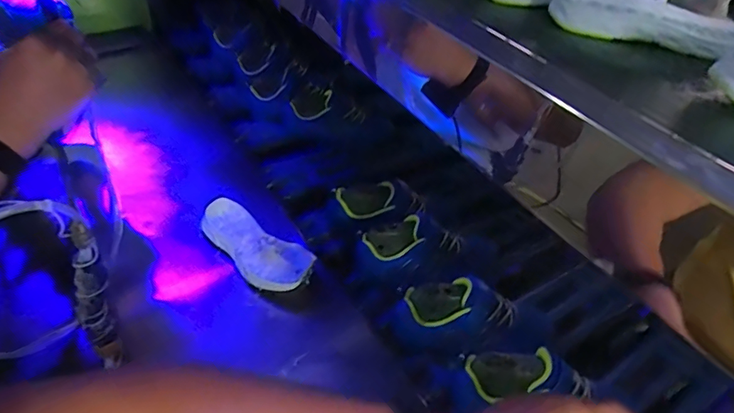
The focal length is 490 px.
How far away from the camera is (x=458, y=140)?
88.0 cm

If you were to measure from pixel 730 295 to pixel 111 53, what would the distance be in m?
1.04

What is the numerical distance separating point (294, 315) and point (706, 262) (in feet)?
2.00

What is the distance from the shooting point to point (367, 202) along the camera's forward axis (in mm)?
696

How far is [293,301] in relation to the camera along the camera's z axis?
1.987 feet

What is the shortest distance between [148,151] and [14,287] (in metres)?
0.26

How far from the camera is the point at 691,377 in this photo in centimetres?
58.3

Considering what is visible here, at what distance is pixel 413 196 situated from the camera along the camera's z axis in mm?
707

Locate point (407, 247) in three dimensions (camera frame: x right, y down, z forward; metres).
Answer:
(0.052, 0.053, 0.640)

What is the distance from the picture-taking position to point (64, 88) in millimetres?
568

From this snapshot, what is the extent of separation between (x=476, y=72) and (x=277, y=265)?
0.47 m

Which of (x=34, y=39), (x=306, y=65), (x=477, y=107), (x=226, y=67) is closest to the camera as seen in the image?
(x=34, y=39)

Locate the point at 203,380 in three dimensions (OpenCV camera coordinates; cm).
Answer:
(-10.5, 11.2, 31.6)

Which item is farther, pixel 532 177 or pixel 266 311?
pixel 532 177

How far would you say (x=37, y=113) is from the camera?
63.2 cm

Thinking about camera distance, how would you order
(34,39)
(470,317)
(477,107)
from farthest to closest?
(477,107) > (470,317) > (34,39)

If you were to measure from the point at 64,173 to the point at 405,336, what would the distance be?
1.932ft

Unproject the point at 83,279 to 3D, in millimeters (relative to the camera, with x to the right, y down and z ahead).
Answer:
(-243, 63, 423)

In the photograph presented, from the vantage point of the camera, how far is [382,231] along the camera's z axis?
0.64m

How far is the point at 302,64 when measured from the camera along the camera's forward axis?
949mm

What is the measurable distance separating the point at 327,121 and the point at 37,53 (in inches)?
17.87

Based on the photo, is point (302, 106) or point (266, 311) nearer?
point (266, 311)

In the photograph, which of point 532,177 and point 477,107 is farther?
point 532,177
